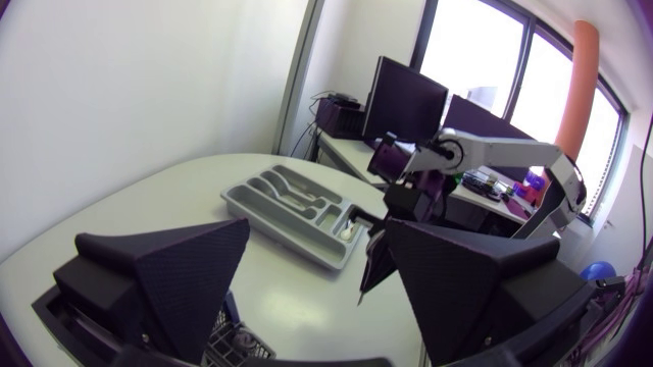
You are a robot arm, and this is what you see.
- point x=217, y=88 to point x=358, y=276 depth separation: 308 mm
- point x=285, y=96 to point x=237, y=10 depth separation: 224 mm
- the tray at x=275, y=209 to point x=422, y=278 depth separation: 530 mm
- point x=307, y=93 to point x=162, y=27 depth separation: 1137 mm
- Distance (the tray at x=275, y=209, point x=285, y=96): 514 mm
